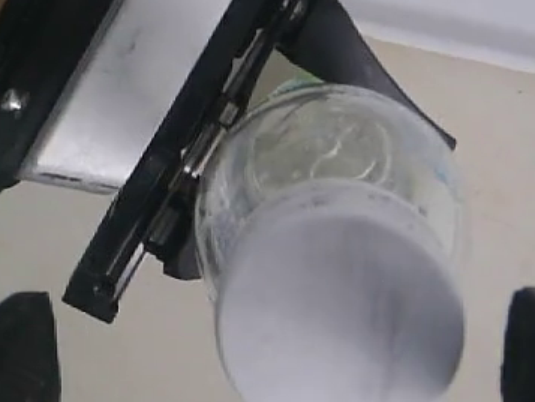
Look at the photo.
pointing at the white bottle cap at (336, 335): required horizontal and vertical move Right: 6 millimeters, up: 15 millimeters.
